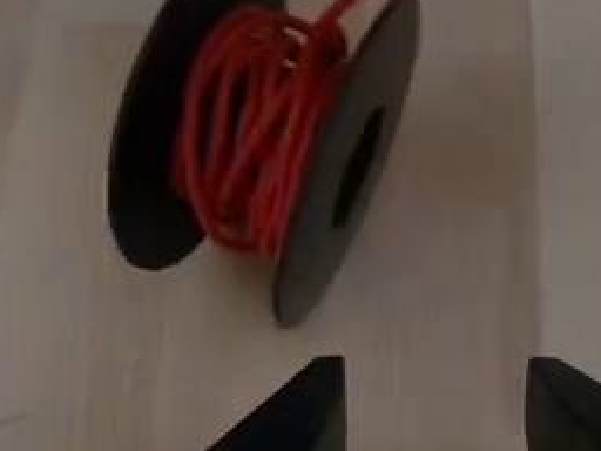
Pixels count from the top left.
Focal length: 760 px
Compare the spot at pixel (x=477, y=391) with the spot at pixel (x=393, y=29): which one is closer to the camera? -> the spot at pixel (x=393, y=29)
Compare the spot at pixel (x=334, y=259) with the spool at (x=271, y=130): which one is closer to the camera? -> the spool at (x=271, y=130)
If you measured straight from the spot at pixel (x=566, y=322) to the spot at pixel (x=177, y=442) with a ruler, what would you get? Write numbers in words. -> nine centimetres
